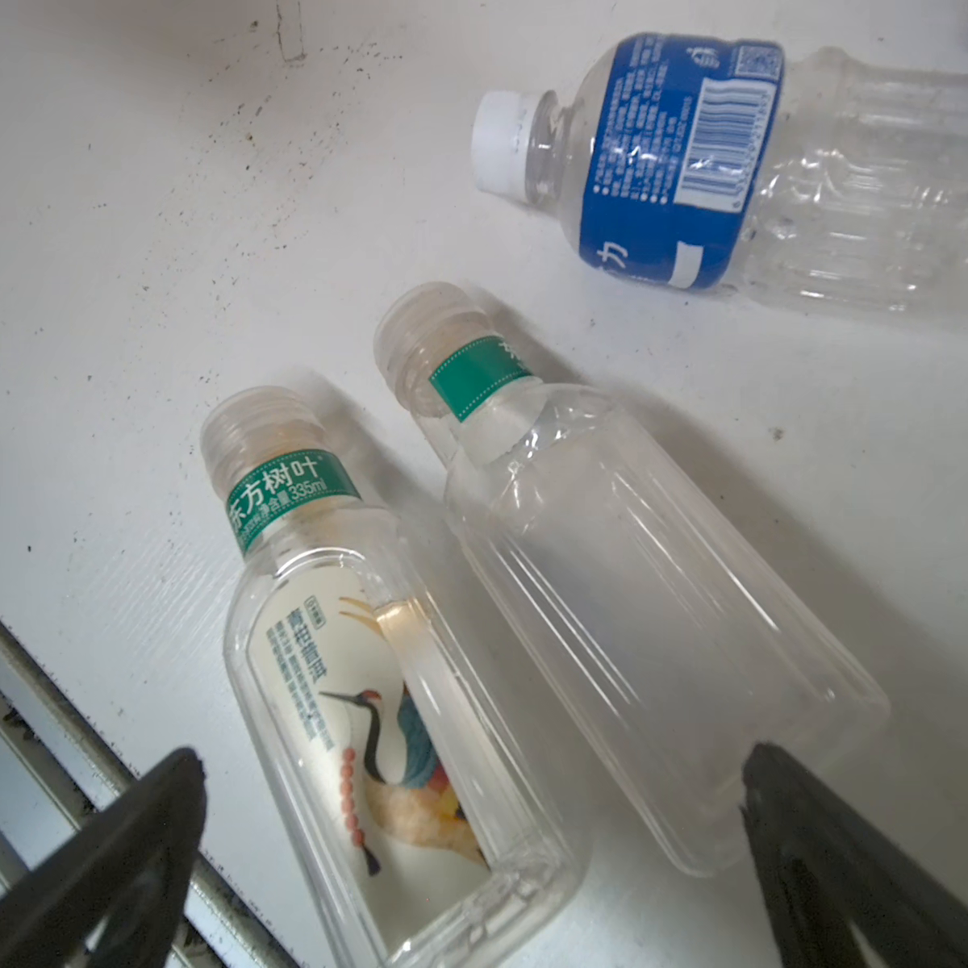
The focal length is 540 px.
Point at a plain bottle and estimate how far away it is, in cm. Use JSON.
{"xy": [690, 663], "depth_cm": 11.8}
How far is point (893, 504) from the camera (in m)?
0.170
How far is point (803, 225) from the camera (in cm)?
14.9
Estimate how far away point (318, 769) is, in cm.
12.4
